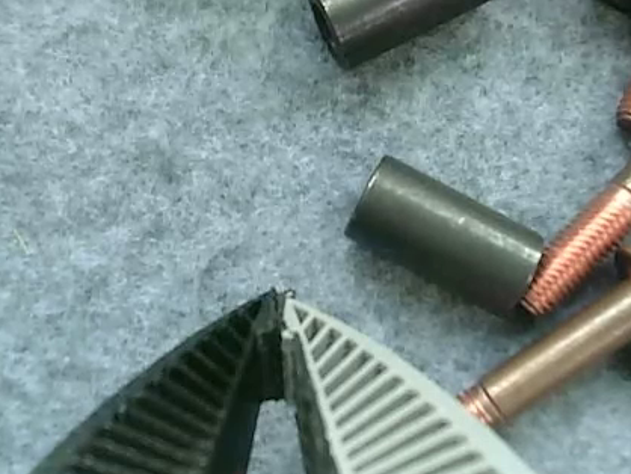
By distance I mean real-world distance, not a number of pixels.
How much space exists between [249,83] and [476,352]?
7.2cm

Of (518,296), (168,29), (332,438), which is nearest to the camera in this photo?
(332,438)

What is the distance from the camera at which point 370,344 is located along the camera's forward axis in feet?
0.364

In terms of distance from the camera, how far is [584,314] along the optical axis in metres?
0.127

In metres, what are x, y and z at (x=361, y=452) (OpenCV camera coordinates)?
(0.006, 0.028, 0.089)

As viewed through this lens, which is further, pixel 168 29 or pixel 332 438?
pixel 168 29

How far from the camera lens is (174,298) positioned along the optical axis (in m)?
0.140

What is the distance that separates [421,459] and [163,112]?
90 mm

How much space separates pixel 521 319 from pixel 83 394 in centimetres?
8.9

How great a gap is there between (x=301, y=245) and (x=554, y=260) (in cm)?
4.9

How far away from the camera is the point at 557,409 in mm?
135

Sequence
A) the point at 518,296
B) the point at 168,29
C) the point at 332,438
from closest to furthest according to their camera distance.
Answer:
the point at 332,438, the point at 518,296, the point at 168,29

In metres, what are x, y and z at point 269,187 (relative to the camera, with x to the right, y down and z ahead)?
(-0.010, -0.010, 0.140)

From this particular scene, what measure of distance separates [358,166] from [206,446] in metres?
0.068

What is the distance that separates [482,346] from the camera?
136 mm

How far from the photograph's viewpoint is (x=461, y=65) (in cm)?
14.1

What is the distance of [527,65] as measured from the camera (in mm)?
140

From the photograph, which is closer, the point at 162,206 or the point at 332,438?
the point at 332,438

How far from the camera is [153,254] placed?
141mm

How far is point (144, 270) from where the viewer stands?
0.461 ft

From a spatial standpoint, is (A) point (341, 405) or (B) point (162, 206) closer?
(A) point (341, 405)

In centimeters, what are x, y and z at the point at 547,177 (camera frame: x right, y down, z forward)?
(4.7, -1.2, 13.8)
